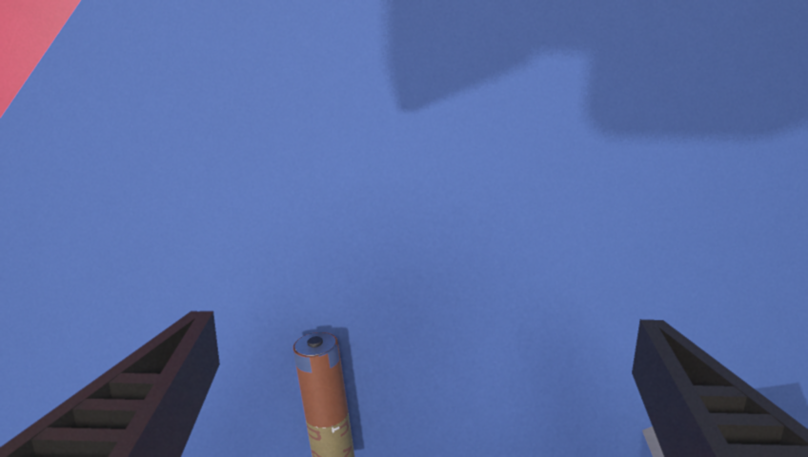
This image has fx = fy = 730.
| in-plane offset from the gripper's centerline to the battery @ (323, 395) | Left by 0.032 metres, then down by 0.075 metres. |
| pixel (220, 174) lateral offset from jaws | Left by 0.061 metres. |
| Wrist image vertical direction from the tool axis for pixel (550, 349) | Down. |
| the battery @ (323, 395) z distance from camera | 0.231 metres. |
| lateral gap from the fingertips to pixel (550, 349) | Right by 0.041 metres. |
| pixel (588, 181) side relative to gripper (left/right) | Right. |
